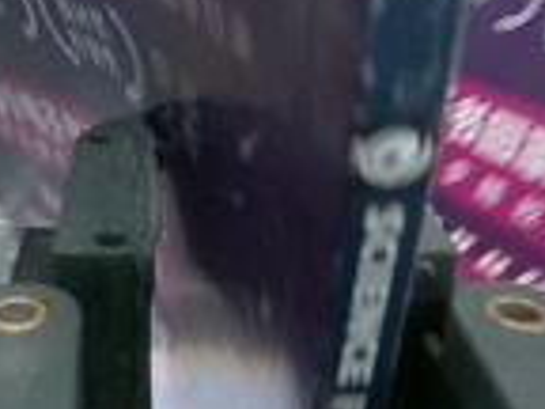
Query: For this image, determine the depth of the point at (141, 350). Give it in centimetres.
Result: Roughly 8.1cm
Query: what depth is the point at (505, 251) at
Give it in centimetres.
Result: Roughly 16.0cm
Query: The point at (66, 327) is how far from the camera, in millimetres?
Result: Roughly 69mm
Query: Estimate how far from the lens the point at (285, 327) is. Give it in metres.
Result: Roughly 0.079m
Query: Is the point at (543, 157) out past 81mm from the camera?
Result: Yes
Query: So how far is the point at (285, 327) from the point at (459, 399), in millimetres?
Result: Roughly 16mm
